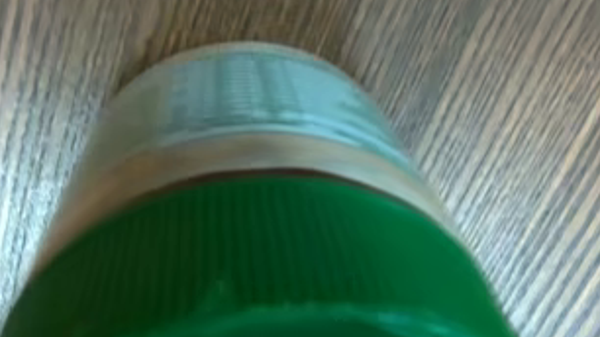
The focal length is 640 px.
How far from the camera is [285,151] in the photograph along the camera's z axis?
3.18 inches

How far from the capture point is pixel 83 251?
2.72 inches

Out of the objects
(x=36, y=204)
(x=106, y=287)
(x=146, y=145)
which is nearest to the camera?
(x=106, y=287)

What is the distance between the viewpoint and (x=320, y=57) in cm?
13.0

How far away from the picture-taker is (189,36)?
12.6cm

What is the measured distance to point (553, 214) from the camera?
156 millimetres

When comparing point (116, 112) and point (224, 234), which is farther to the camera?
point (116, 112)

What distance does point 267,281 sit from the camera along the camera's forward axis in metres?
0.059

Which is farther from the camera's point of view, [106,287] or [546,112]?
[546,112]

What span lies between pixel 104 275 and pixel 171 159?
0.069 ft

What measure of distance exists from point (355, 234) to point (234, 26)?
0.069 metres

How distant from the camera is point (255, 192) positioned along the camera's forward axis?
0.071 m

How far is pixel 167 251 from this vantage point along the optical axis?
0.064m

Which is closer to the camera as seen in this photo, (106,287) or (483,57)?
(106,287)

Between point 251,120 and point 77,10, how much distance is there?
0.053 meters

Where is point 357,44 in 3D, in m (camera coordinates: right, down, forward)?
(0.012, -0.026, 0.130)

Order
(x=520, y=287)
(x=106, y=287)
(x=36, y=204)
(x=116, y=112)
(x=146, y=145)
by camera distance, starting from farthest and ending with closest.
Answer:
(x=520, y=287), (x=36, y=204), (x=116, y=112), (x=146, y=145), (x=106, y=287)

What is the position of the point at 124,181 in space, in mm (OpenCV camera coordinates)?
(-22, 2, 81)

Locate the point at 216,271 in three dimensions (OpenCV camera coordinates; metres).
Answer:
(-0.008, 0.010, 0.060)

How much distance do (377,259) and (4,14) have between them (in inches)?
3.64

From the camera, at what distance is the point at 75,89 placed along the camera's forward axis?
128mm

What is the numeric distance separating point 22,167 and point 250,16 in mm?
58
